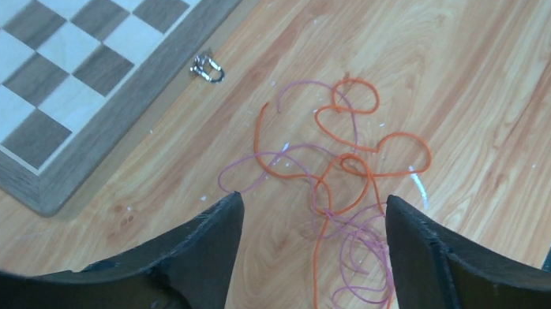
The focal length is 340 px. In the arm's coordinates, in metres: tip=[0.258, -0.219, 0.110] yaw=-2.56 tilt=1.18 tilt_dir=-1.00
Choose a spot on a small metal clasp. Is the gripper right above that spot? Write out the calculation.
Small metal clasp: pixel (202, 60)
Spot straight below the gripper: (307, 226)
Gap right in the picture ≈ -0.083 m
Gap up in the picture ≈ 0.122 m
Picture right, in the arm's axes = (cos(yaw), sin(yaw)) = (cos(-2.56), sin(-2.56)) = (-0.836, -0.549)
Picture up, in the arm's axes = (-sin(yaw), cos(yaw)) = (0.549, -0.836)
Move = gap right × picture right + gap up × picture up = -0.083 × (-0.836, -0.549) + 0.122 × (0.549, -0.836) = (0.136, -0.056) m
Goal = tip + move = (0.258, -0.219) + (0.136, -0.056) = (0.394, -0.275) m
Distance to move = √(0.136² + (-0.056)²) = 0.147 m
Lined up (within 0.02 m)? 0.147 ≥ 0.02, so no
